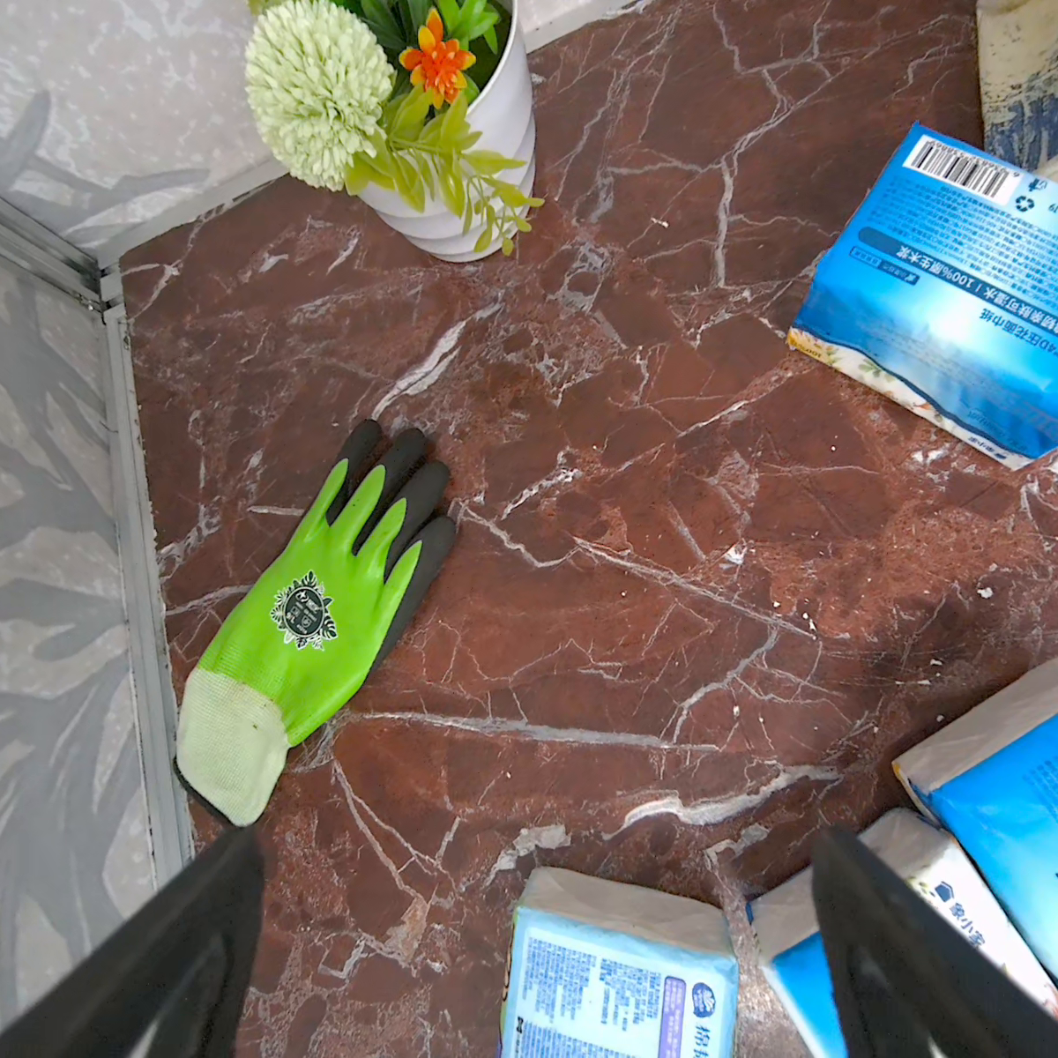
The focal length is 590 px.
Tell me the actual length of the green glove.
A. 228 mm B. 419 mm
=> A
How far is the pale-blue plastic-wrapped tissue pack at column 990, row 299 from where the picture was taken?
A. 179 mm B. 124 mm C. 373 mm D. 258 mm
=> D
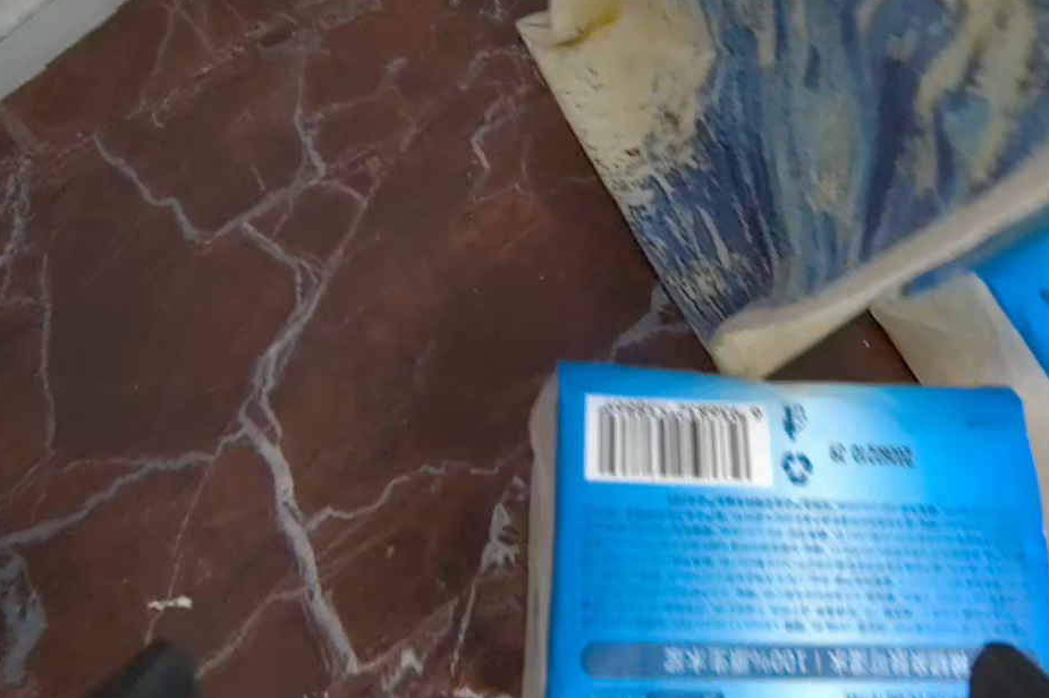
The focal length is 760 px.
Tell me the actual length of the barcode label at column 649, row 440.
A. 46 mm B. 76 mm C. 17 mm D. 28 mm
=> A
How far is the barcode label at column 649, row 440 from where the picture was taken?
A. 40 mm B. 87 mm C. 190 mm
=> C
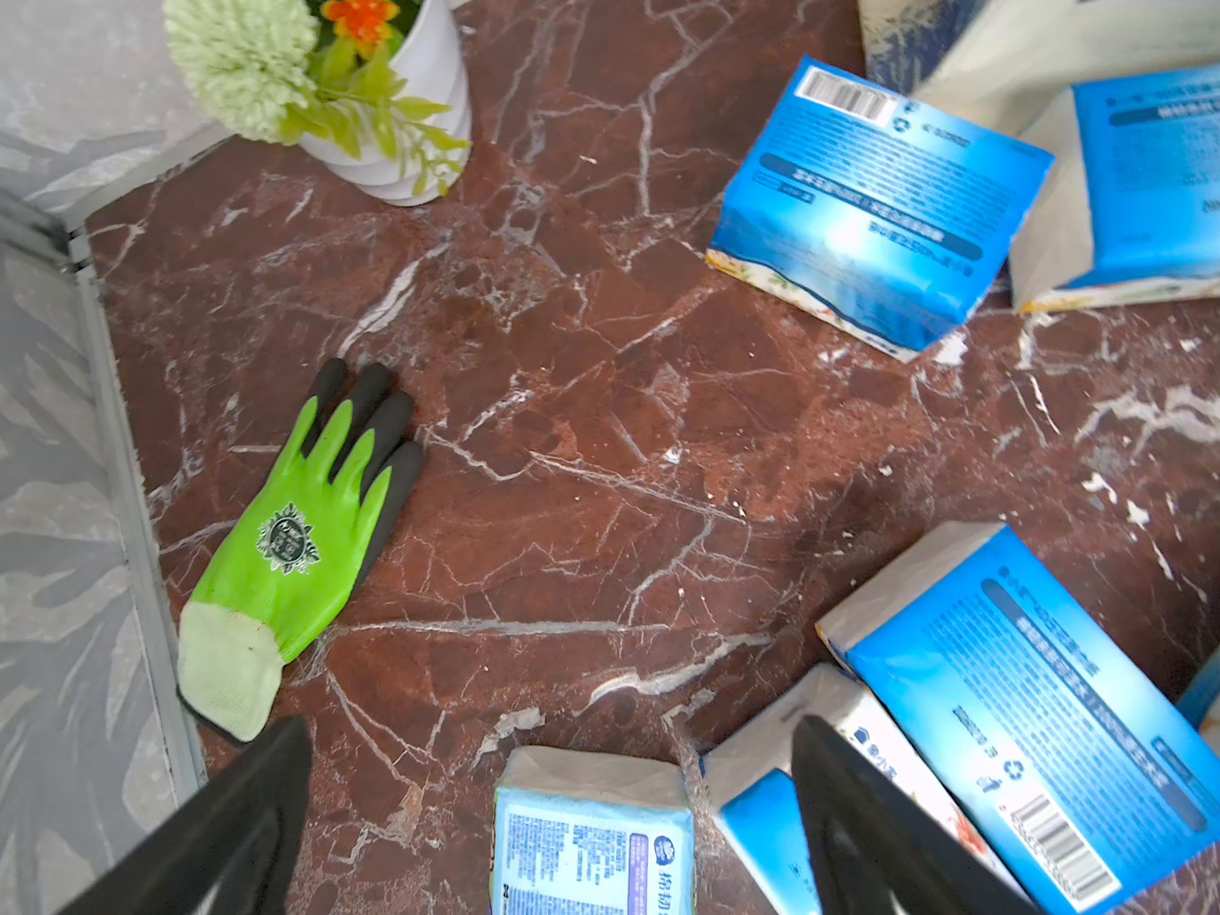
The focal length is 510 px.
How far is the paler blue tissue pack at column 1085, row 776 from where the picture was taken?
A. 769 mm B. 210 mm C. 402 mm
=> B
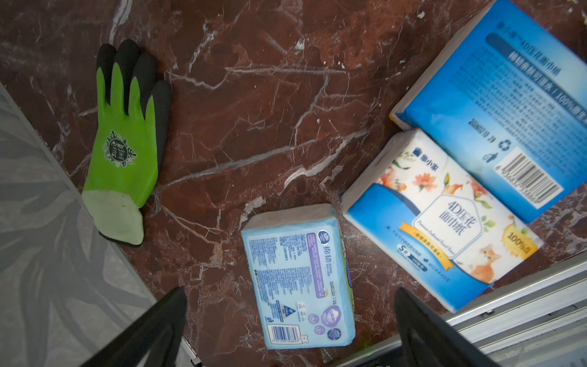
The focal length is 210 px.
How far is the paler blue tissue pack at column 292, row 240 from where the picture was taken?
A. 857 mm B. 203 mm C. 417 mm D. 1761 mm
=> B
